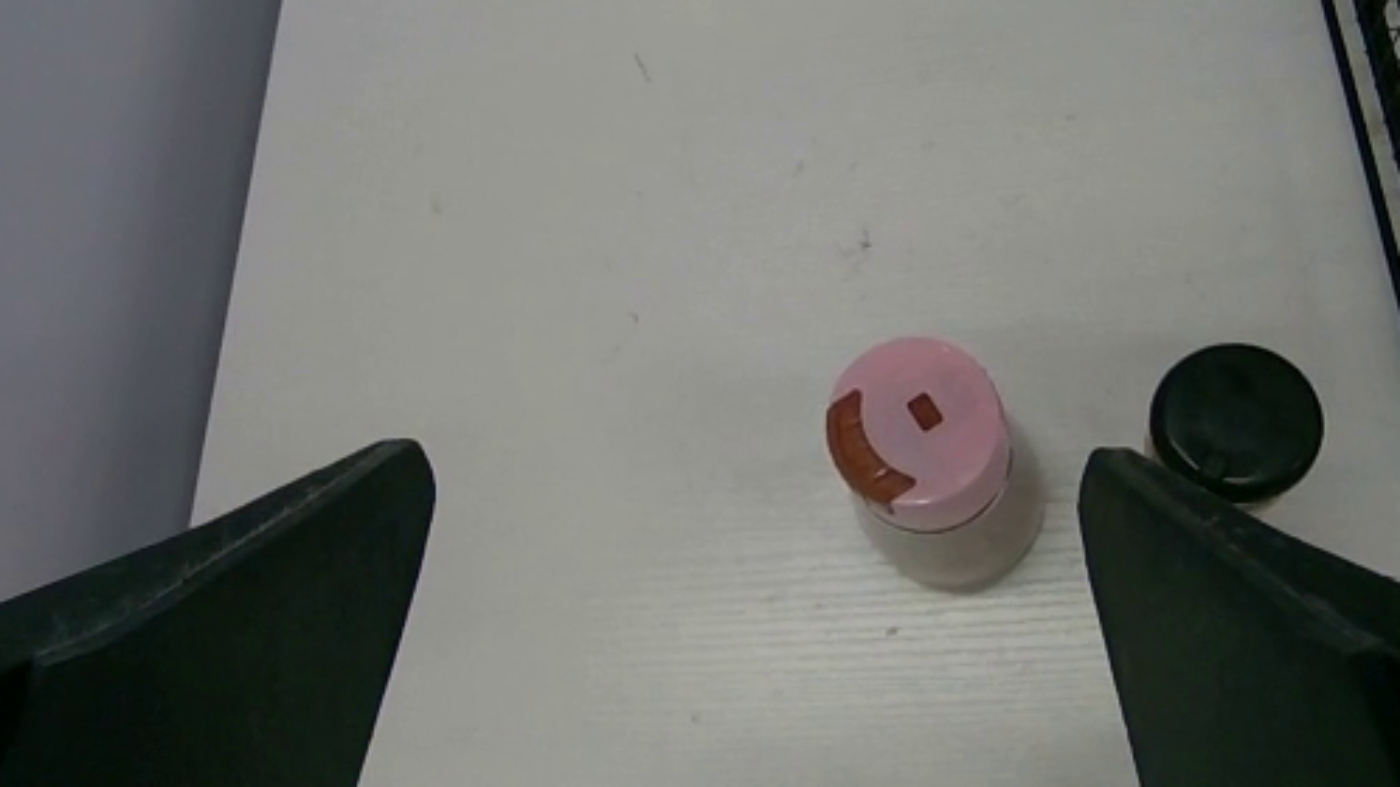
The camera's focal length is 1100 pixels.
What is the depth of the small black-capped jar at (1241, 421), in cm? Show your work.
Actual span ≈ 4.0 cm
Edge pixels: (1165, 379), (1315, 462)
Span in pixels = √((1315 − 1165)² + (462 − 379)²) = 171 px
Depth = focal length × actual span / span in pixels = 1100 × 4.0 / 171 = 25.7 cm
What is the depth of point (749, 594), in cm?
38.8
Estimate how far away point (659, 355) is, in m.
0.43
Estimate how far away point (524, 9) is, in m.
0.50
